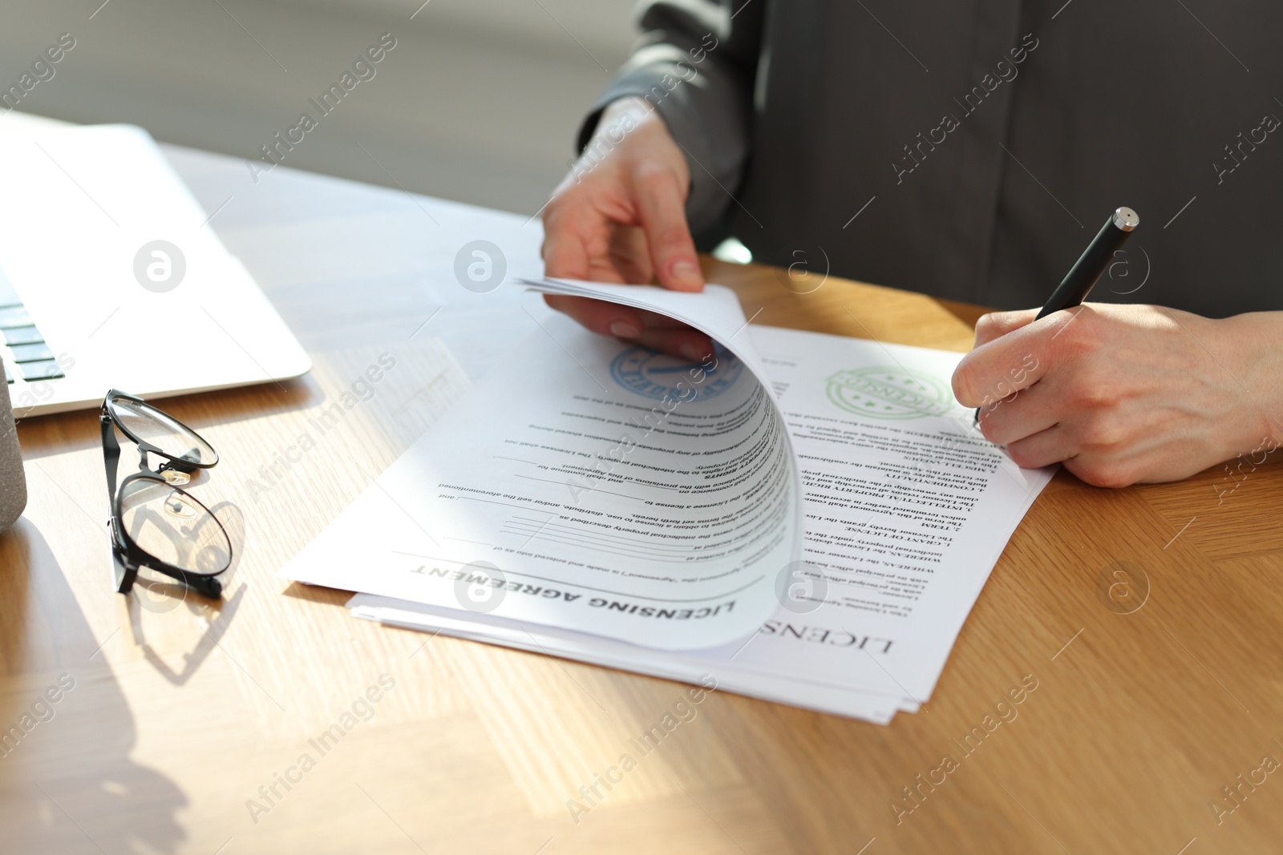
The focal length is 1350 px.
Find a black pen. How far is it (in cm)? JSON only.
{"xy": [1090, 264], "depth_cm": 61.0}
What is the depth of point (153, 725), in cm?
47.2
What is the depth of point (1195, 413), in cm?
63.6
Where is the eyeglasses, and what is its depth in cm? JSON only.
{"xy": [160, 502], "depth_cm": 56.0}
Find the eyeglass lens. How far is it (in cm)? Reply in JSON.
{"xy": [173, 527], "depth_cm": 55.3}
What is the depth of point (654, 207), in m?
0.783
